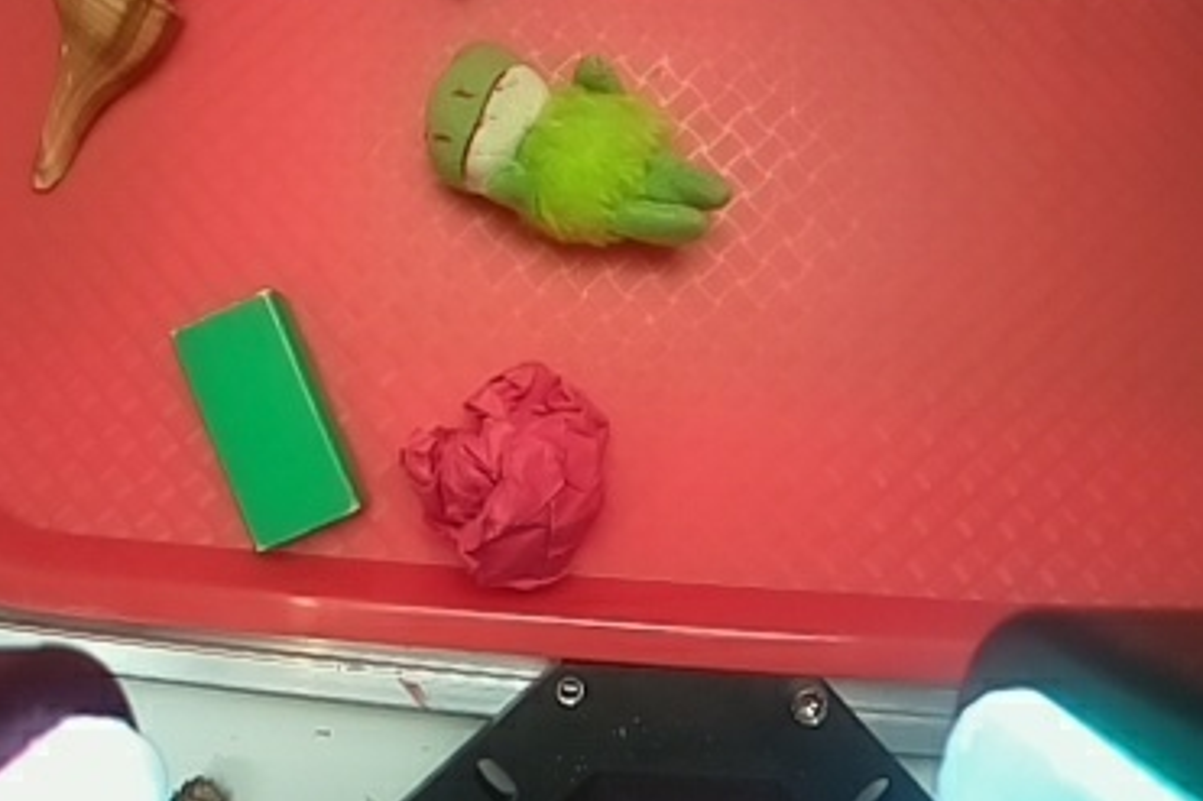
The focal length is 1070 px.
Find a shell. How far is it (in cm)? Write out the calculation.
Pixel: (105, 30)
Edge pixels: (60, 33), (163, 43)
Size in the image = √((163 - 60)² + (43 - 33)²) = 103 px
Real size ≈ 2.7 cm
Depth = focal length · real size / size in the image = 1070 · 2.7 / 103 = 28.0 cm
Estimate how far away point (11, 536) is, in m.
0.28
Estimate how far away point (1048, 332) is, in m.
0.28
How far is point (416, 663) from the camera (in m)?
0.28
